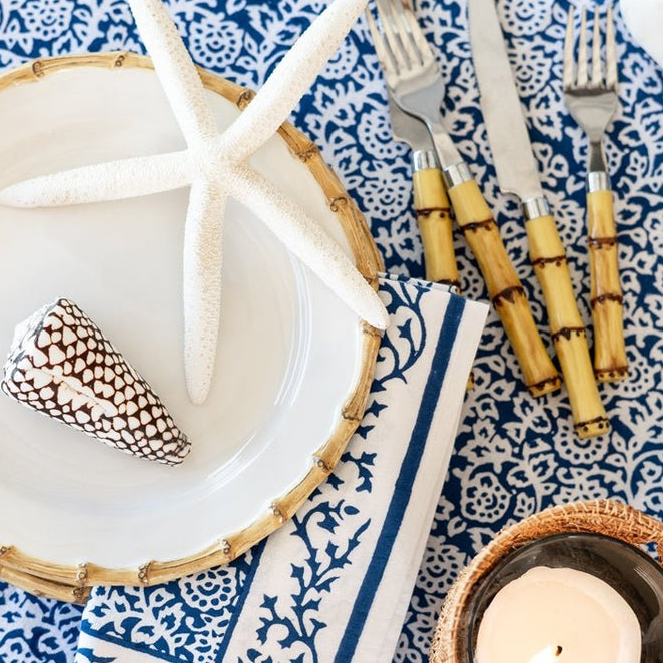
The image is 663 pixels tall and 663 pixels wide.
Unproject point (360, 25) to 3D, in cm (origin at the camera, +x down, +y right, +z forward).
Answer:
(-21, 2, 68)

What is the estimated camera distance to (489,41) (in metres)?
0.69

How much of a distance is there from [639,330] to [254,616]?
12.9 inches

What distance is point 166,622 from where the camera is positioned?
59 centimetres

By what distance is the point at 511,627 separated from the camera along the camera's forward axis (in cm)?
53

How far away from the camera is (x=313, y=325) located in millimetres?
610

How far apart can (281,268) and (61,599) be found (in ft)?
0.83

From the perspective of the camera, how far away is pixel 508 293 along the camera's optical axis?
651 millimetres

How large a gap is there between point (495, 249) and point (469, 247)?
1.0 inches

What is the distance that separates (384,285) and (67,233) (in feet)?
0.67

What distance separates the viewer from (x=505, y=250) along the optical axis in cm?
66

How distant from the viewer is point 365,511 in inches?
23.8

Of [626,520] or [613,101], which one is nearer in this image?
[626,520]

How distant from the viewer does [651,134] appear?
0.70m

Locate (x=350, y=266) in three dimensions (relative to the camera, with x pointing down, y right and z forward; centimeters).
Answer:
(-4, 1, 58)

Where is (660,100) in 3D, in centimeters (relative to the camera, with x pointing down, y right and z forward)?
(-16, 23, 70)

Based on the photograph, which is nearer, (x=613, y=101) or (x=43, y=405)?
(x=43, y=405)

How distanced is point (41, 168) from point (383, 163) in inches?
9.1

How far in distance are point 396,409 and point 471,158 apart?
19 cm

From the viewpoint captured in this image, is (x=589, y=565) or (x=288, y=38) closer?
(x=589, y=565)

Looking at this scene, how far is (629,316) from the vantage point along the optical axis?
68 centimetres
